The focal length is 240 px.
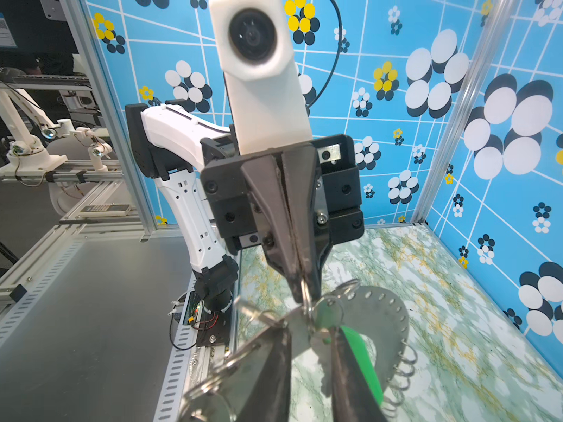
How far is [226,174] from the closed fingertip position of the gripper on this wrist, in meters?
0.098

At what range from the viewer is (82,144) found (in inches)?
41.34

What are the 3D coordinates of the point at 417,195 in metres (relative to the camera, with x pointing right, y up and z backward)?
(0.551, 0.057, -0.899)

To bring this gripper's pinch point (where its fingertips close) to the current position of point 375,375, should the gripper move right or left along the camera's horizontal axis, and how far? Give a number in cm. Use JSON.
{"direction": "right", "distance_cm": 2.7}

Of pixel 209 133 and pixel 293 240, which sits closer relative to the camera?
pixel 293 240

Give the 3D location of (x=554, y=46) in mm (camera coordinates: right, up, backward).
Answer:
(622, 351, -466)

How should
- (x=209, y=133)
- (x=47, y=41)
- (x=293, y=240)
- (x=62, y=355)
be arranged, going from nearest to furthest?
(x=293, y=240) → (x=209, y=133) → (x=62, y=355) → (x=47, y=41)

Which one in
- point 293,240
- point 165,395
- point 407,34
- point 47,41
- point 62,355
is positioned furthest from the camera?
point 47,41

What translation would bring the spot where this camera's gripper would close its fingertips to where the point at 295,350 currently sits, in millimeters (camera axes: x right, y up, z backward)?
(-4, -5, -4)

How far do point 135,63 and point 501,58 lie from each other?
953 mm

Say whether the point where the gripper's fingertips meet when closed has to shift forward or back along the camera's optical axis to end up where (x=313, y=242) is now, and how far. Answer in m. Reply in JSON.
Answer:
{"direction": "forward", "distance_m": 0.018}

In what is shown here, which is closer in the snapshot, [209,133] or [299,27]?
[209,133]

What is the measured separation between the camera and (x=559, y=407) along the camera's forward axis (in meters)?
0.439

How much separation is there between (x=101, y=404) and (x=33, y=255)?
49.0 centimetres

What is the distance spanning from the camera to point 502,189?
2.014ft

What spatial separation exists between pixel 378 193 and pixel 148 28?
0.813 m

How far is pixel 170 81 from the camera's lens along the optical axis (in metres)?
0.616

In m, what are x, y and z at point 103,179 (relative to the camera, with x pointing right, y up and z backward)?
(-0.716, 0.119, -1.037)

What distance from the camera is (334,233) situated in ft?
0.531

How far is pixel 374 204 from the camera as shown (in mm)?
903

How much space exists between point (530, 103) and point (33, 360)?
48.13 inches

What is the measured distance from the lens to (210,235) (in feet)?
1.660

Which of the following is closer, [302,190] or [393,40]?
[302,190]

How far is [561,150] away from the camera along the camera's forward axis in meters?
0.470

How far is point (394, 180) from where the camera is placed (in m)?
0.849

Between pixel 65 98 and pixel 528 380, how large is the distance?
1.386m

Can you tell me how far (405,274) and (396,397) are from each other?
0.341 metres
